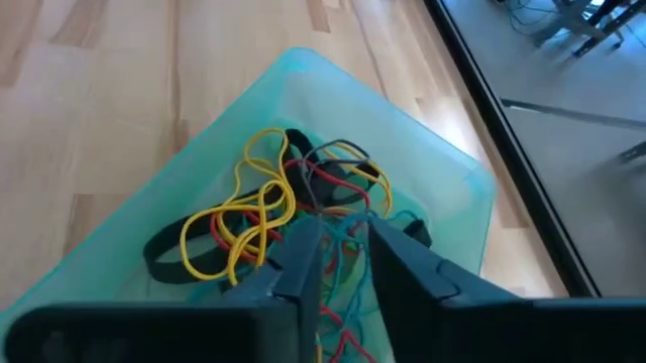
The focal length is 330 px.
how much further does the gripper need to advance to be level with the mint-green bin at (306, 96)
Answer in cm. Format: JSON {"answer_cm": 17.2}
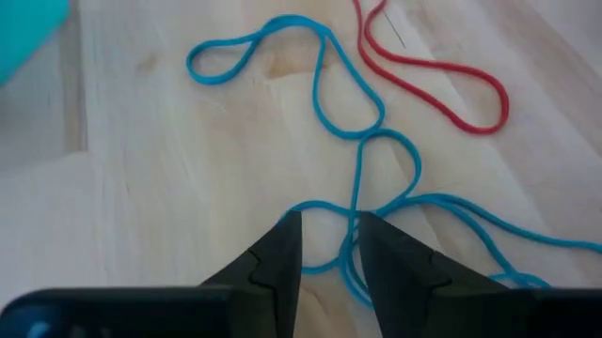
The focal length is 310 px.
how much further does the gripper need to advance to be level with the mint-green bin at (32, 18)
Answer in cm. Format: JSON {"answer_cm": 7.3}
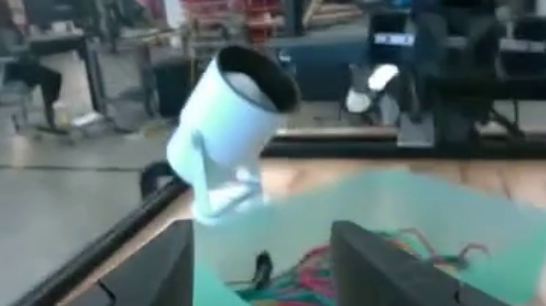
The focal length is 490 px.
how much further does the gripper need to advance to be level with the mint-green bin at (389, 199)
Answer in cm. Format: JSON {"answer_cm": 34.8}
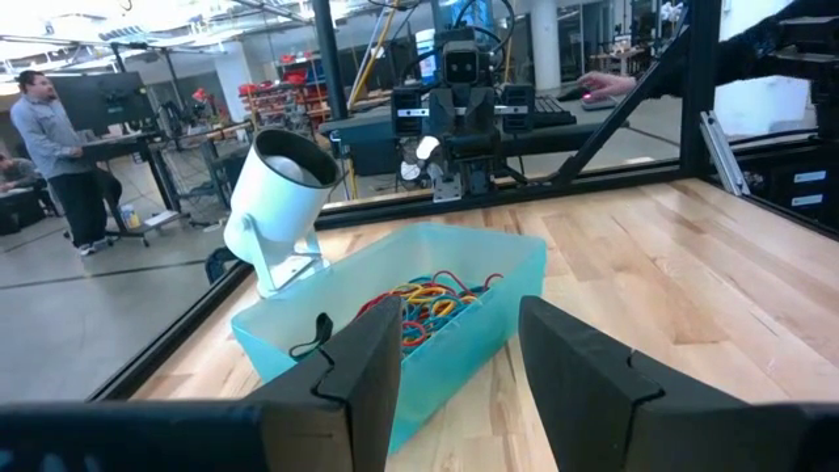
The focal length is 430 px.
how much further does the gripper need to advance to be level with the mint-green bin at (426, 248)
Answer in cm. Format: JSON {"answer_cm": 37.3}
